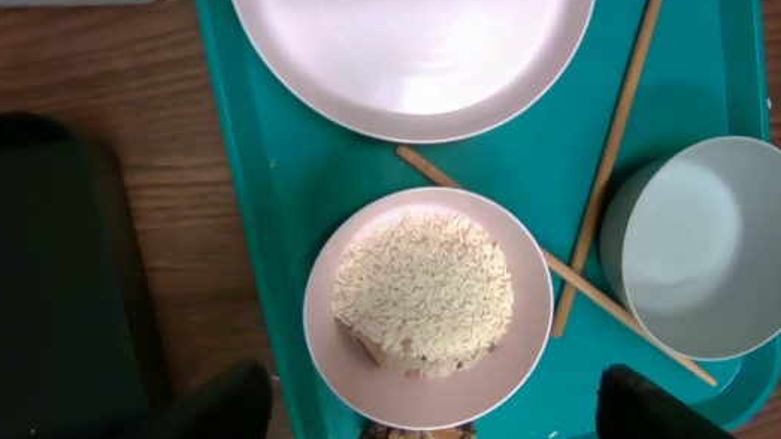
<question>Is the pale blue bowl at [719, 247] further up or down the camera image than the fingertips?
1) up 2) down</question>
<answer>1) up</answer>
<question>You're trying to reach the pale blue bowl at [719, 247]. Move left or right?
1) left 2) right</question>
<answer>2) right</answer>
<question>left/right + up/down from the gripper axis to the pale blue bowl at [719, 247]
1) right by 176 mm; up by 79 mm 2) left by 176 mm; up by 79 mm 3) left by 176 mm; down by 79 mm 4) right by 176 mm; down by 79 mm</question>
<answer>4) right by 176 mm; down by 79 mm</answer>
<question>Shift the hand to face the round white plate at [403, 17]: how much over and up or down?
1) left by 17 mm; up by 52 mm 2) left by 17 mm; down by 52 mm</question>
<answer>1) left by 17 mm; up by 52 mm</answer>
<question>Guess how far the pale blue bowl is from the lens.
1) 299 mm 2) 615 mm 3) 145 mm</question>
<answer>1) 299 mm</answer>
